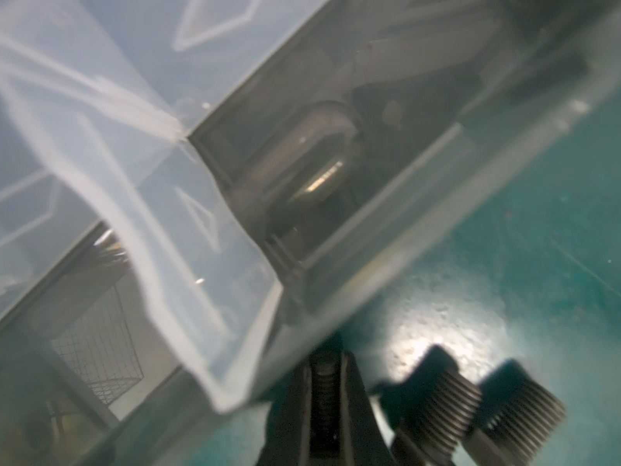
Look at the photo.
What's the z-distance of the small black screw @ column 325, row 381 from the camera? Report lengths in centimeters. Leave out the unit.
8.5
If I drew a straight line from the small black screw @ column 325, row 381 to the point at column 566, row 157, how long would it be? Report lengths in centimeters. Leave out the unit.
10.8
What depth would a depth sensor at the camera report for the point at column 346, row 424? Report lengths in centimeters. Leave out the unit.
6.6
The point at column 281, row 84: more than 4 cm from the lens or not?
yes
